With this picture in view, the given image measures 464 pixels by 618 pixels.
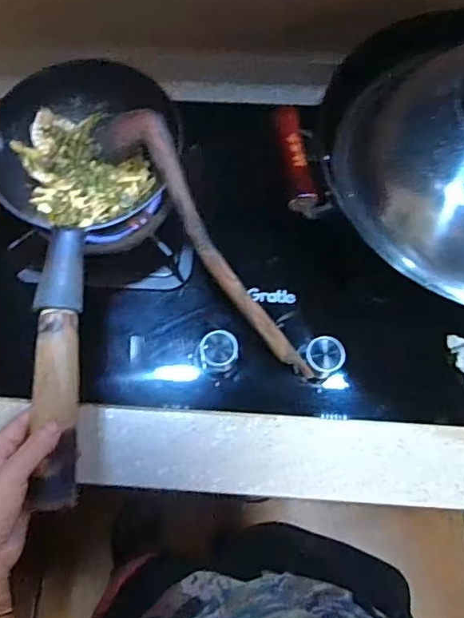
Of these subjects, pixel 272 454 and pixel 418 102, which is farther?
pixel 272 454

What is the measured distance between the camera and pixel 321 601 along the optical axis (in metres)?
0.38

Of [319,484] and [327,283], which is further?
[327,283]

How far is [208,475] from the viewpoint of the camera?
620 millimetres

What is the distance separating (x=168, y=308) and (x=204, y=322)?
4.9cm

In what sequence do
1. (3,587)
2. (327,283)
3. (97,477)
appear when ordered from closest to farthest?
(3,587), (97,477), (327,283)

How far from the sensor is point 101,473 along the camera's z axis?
0.61 metres

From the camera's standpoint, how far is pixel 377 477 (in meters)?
0.62

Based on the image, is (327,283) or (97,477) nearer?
(97,477)

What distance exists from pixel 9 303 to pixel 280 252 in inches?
14.00

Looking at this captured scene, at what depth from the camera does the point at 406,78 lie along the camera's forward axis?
21.62 inches

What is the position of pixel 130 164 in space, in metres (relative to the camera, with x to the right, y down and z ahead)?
(-0.123, -0.174, 0.639)

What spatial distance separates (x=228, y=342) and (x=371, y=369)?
214mm

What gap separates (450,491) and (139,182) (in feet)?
1.62

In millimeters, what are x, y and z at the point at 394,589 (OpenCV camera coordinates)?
(164, 283, 566)

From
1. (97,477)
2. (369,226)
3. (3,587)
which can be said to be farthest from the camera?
(97,477)

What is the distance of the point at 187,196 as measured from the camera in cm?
55.8

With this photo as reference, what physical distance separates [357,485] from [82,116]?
0.54m

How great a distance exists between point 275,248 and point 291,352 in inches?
6.71

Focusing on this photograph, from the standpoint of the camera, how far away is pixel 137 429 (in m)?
0.63

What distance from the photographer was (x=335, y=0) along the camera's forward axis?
83.5cm

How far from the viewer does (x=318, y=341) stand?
0.62 metres

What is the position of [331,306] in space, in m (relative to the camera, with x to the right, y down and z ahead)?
(0.131, -0.005, 0.719)
